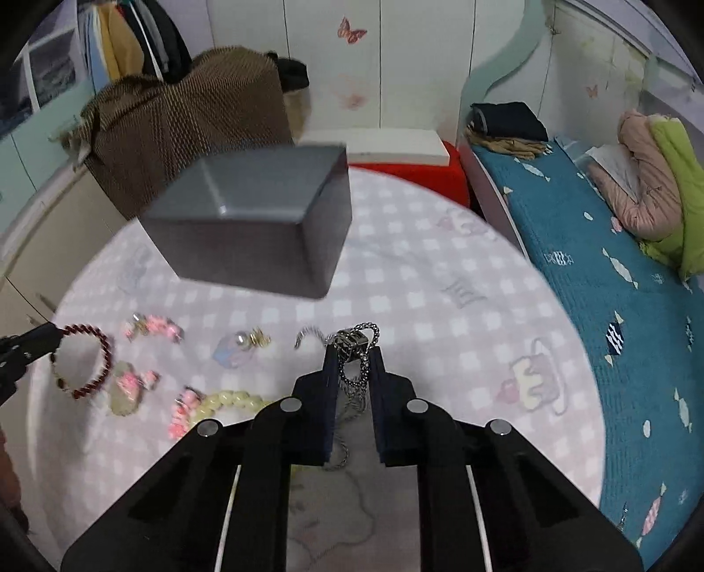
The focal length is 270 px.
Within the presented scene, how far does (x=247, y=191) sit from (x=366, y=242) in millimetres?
124

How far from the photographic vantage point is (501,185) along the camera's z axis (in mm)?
754

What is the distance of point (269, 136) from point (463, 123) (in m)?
0.87

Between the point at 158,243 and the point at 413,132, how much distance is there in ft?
3.93

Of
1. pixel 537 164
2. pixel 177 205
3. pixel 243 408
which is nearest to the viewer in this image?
pixel 243 408

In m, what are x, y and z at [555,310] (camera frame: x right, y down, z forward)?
(0.151, 0.018, 0.159)

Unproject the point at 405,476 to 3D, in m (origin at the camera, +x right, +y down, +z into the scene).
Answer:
(0.027, 0.096, 0.111)

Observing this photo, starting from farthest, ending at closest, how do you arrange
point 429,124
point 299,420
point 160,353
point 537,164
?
point 429,124 > point 537,164 > point 160,353 > point 299,420

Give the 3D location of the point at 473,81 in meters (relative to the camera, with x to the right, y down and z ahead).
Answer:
(0.533, -0.901, 0.847)

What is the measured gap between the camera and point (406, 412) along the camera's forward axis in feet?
0.23

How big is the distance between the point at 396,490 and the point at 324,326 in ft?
0.35

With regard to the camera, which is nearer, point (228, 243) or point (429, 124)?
point (228, 243)

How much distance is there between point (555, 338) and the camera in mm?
147

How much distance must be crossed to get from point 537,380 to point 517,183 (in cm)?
85.4

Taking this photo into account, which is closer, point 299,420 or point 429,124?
point 299,420

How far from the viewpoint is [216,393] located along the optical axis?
14.4 cm

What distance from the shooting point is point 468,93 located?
0.90 metres

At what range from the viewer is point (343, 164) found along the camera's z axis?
0.576ft

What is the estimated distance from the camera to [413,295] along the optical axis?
7.02 inches

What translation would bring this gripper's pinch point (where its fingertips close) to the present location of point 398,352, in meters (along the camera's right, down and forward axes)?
(0.026, 0.002, 0.026)

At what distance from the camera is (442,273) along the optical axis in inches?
7.40

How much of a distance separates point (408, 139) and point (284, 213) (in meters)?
1.00

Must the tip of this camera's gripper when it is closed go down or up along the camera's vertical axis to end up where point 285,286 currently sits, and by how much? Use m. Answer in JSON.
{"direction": "up", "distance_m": 0.037}

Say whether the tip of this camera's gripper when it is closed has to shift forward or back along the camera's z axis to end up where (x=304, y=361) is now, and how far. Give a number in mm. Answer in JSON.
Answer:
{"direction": "forward", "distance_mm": 27}

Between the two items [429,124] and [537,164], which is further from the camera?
[429,124]

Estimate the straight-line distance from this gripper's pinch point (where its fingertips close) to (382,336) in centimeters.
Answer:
3.8

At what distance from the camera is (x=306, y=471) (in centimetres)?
11.6
